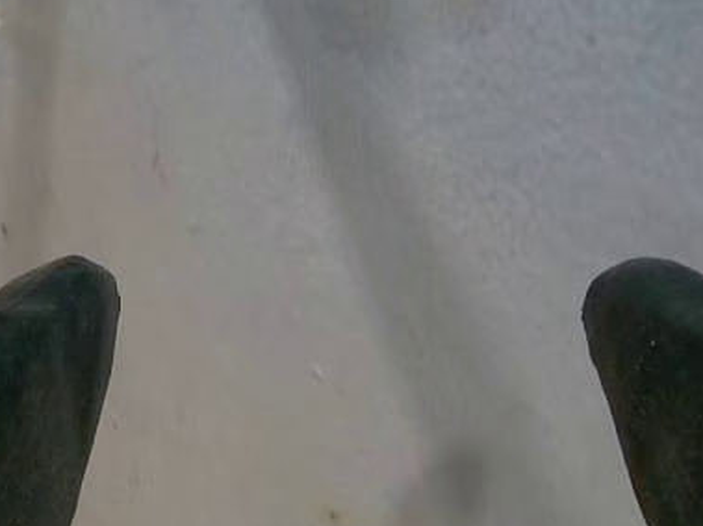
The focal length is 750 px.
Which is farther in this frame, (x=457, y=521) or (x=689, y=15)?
(x=457, y=521)

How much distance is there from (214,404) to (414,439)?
0.126m

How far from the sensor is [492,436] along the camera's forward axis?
195mm

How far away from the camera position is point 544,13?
14.6 cm

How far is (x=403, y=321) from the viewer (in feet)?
0.681

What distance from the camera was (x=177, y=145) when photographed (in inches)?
10.73

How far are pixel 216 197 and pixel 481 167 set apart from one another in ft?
0.393

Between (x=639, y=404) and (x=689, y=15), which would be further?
(x=689, y=15)

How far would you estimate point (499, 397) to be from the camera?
0.188 meters

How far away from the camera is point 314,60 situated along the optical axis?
0.657ft

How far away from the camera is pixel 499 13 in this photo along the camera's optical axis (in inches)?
6.03

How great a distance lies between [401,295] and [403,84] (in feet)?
0.188

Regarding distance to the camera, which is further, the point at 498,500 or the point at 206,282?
the point at 206,282

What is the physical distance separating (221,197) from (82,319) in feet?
0.590

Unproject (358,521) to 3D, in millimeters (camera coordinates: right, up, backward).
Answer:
(2, -89, -259)

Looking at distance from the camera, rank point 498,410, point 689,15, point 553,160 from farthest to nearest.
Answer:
point 498,410 → point 553,160 → point 689,15

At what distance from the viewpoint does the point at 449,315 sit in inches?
7.60

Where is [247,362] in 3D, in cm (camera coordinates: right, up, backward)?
(-4.0, -3.8, -28.3)

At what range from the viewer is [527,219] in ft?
0.542

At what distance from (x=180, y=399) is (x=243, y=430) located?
0.057m

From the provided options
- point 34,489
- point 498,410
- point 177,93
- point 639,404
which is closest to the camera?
point 34,489

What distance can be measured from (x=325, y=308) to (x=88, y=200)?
181mm

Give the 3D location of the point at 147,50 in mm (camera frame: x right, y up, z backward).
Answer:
(-74, 77, -267)
